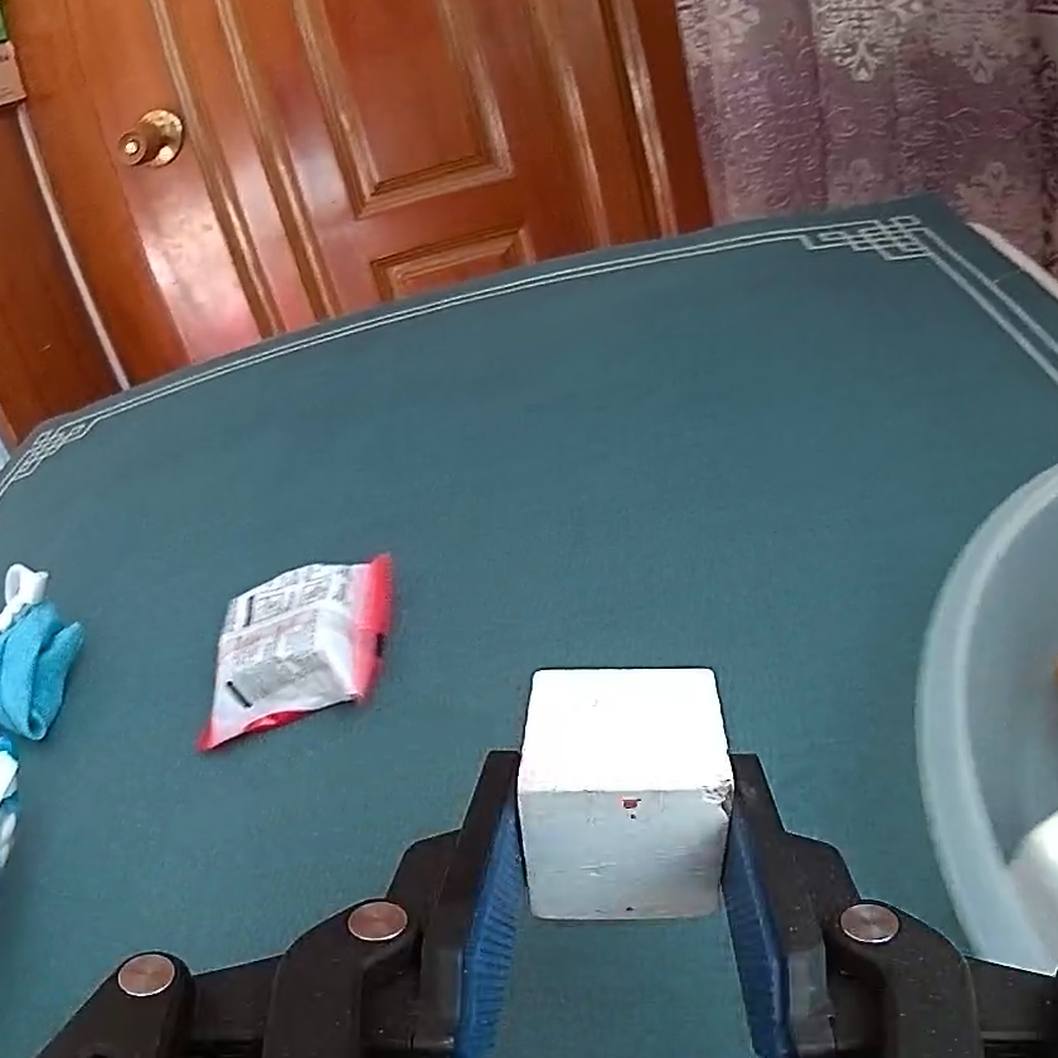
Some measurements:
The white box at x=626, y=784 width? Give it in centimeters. approx. 2.9 cm
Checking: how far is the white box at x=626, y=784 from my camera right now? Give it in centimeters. approx. 10.2 cm
